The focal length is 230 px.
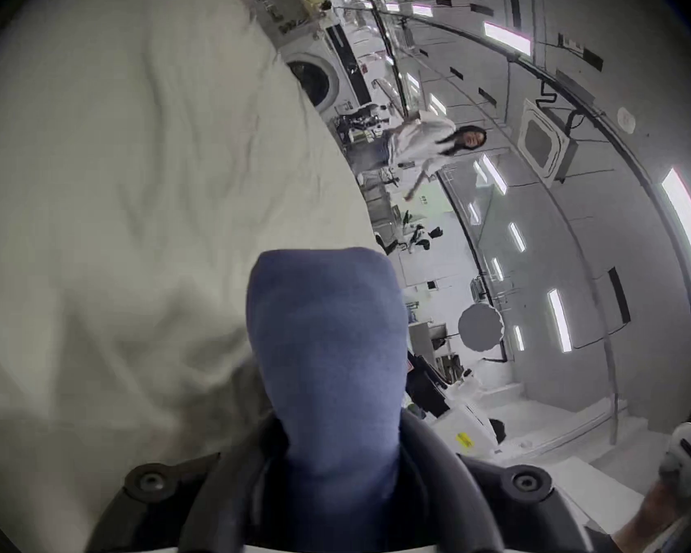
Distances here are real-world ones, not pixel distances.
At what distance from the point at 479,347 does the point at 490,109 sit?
7420 millimetres

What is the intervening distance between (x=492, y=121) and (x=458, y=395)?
23.827 feet

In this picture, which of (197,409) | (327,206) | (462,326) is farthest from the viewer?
(462,326)

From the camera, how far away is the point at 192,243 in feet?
0.538

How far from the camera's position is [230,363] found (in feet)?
0.577

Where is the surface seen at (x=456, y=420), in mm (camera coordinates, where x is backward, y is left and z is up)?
(-255, -155, -195)

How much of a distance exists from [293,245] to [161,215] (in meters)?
0.213

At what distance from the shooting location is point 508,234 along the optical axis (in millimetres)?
6346

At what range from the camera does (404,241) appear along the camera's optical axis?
4380 millimetres

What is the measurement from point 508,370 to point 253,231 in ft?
29.588

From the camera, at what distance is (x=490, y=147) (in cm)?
586.8

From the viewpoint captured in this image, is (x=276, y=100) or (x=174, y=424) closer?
(x=174, y=424)

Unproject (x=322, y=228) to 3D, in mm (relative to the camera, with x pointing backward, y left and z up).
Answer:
(-483, 47, 101)

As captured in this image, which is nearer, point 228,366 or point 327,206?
point 228,366

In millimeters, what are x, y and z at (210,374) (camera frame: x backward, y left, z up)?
(-153, 107, -76)

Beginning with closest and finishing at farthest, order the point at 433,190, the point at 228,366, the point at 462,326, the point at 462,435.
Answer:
1. the point at 228,366
2. the point at 462,435
3. the point at 462,326
4. the point at 433,190

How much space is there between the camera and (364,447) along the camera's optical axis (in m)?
0.064

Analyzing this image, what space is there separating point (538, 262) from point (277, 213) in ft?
24.547

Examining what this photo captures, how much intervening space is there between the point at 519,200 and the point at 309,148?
7.558m

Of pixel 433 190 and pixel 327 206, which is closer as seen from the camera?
pixel 327 206

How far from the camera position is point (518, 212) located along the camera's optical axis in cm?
567.8

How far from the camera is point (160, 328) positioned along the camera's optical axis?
0.123 m

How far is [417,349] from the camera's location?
3.536 m
